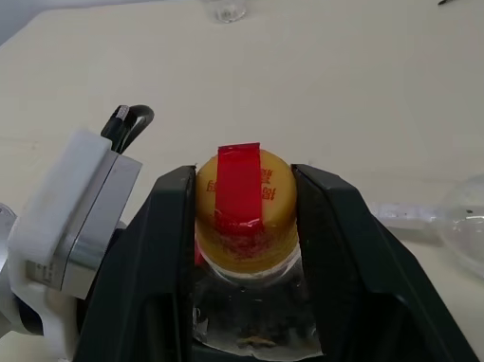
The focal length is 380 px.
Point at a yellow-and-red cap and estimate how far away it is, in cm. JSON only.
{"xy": [245, 208], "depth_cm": 9.0}
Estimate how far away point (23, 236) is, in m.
0.103
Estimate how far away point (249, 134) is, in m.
0.390
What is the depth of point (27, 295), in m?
0.124
